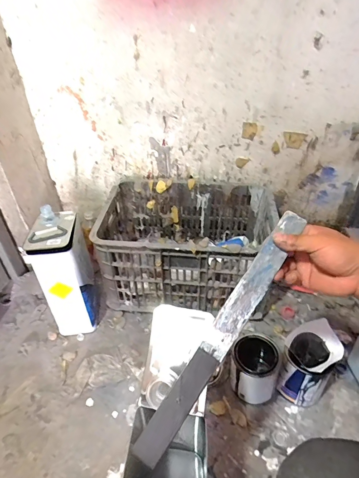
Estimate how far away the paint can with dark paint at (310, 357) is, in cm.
73.3
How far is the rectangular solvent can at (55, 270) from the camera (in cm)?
88.3
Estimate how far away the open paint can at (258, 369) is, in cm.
73.8
